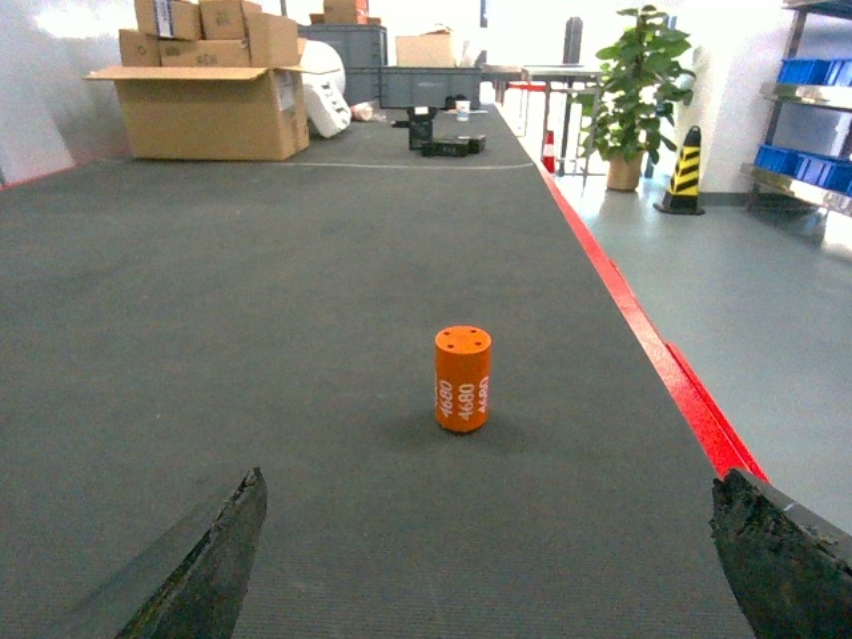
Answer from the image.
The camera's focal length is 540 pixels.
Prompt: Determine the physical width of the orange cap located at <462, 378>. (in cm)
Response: It's about 4.2 cm across.

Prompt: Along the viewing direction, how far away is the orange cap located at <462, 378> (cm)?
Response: It's 41.5 cm away.

